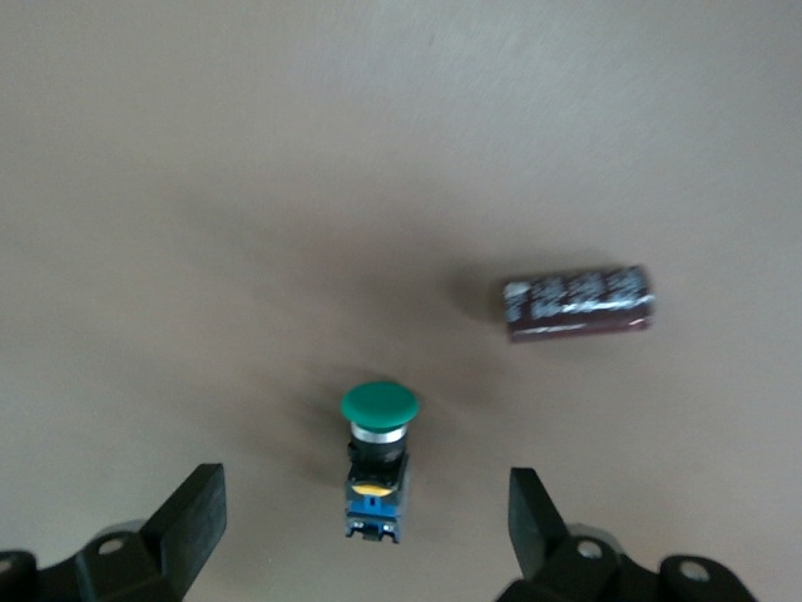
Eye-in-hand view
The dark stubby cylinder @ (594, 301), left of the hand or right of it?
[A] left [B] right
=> [B] right
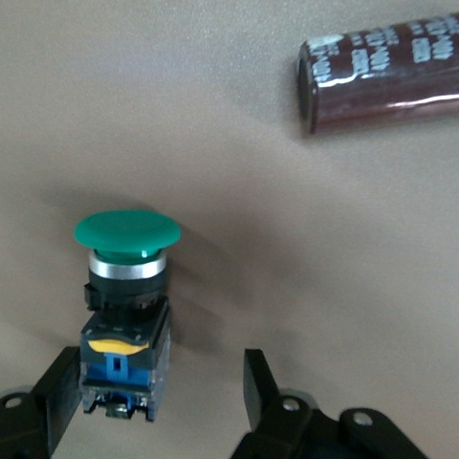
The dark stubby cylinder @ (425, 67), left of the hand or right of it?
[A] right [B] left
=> [A] right
